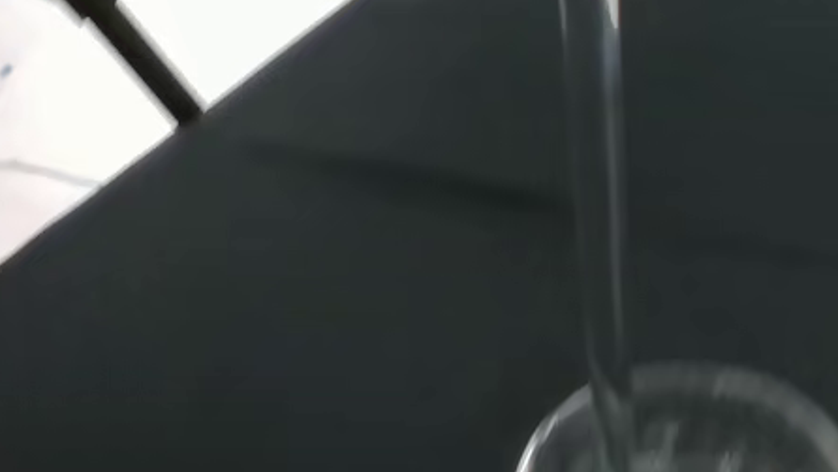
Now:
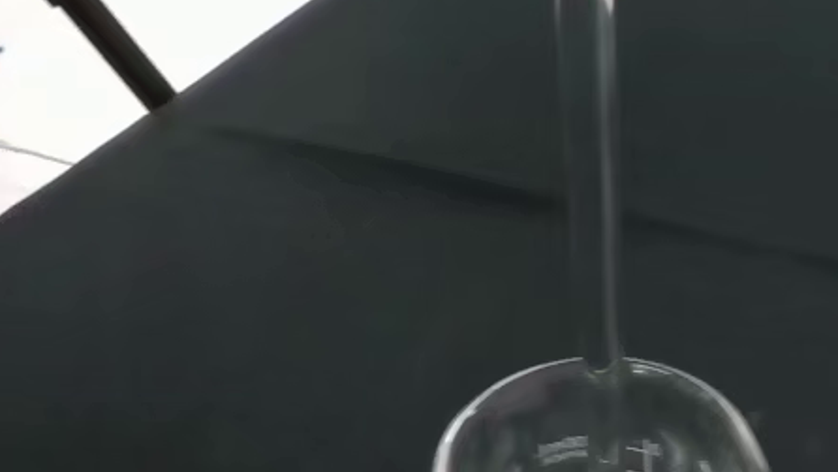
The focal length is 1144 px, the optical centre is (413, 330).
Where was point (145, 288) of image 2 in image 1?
[180, 306]
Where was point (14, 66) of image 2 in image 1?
[27, 84]
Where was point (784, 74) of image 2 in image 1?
[825, 80]
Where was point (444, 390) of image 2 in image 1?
[492, 406]
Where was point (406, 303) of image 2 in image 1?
[448, 318]
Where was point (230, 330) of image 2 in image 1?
[268, 347]
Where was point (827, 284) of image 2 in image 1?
out of view
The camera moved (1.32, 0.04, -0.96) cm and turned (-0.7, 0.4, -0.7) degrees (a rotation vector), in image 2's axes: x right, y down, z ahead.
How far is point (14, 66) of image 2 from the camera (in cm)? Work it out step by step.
Same point in image 1: (27, 84)
Lens distortion: small
With the camera's turn undone = (27, 84) rotated by (0.7, -0.4, 0.7) degrees = (20, 64)
Parallax in x = 20 − 14 = 6 px, too small to triangulate
Estimated depth ≈ 237.3 cm
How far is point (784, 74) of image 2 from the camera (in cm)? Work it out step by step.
Same point in image 1: (825, 80)
Lens distortion: small
With the camera's turn undone = (825, 80) rotated by (0.7, -0.4, 0.7) degrees = (820, 71)
Parallax in x = 820 − 784 = 36 px
Pixels from centre = 820 − 413 = 407 px
Depth = (focal length × move right − pixels from centre × move ahead) / parallax = (1144 × 1.32 − 407 × (-0.96)) / 36 = (1510.08 − (-390.72)) / 36 = 1900.8 / 36 = 52.8 cm
